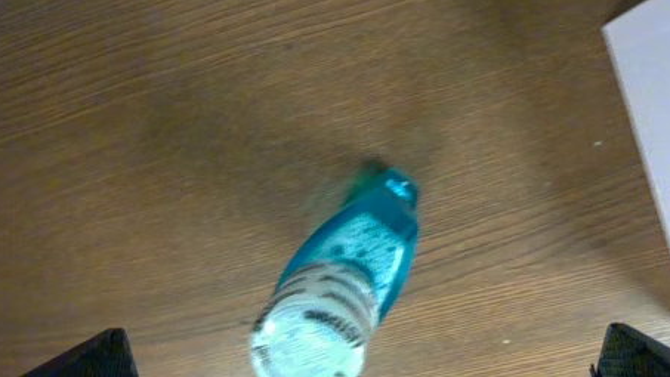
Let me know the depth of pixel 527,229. 11.1 in
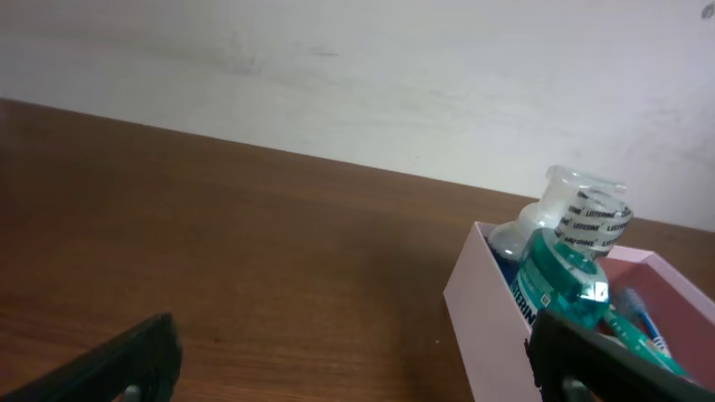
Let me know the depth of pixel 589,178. 11.1 in
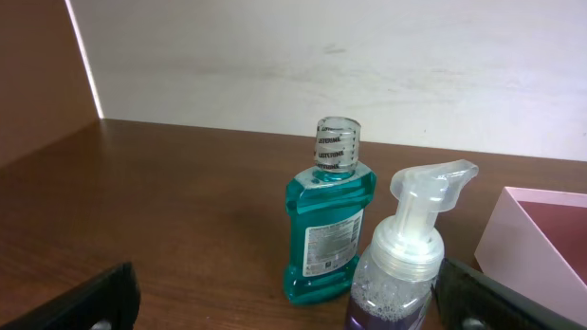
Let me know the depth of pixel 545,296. 9.2 in
